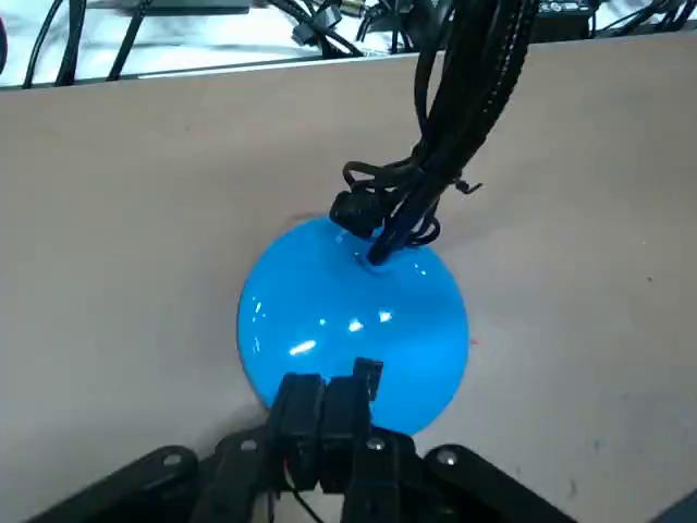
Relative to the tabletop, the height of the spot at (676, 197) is 0.0 cm.
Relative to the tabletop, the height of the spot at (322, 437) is 12.6 cm.
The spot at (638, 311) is 0.0 cm above the tabletop.
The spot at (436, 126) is 13.2 cm above the tabletop.
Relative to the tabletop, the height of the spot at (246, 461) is 13.7 cm.
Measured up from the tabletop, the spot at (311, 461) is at 12.1 cm.
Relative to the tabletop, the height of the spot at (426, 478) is 14.3 cm.
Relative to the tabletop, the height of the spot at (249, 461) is 13.7 cm.
